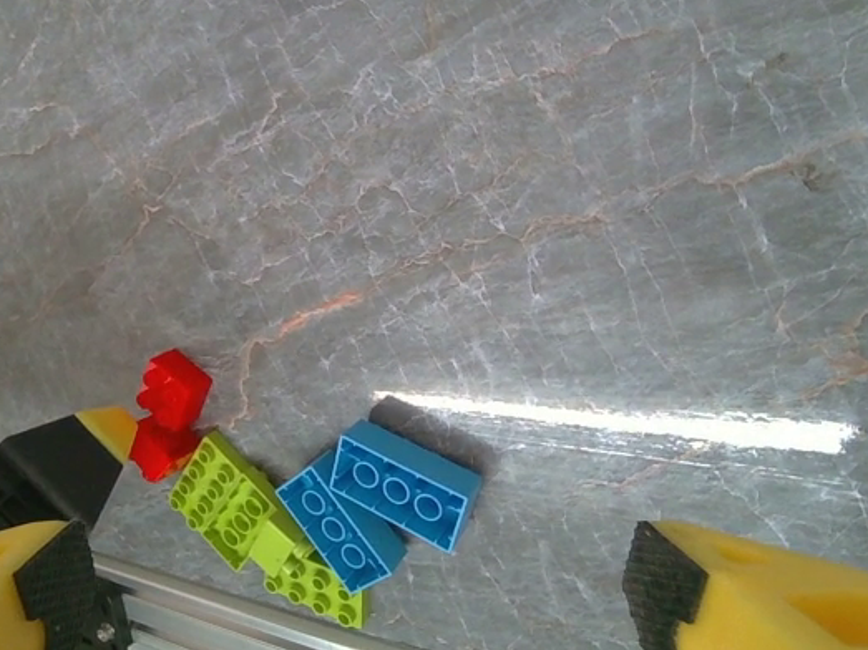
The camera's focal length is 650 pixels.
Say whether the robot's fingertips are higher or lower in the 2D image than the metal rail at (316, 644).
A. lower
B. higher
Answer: B
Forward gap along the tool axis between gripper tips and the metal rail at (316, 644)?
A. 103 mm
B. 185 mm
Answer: B
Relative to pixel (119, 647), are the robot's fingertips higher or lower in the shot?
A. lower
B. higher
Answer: B
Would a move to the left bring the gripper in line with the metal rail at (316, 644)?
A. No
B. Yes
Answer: B
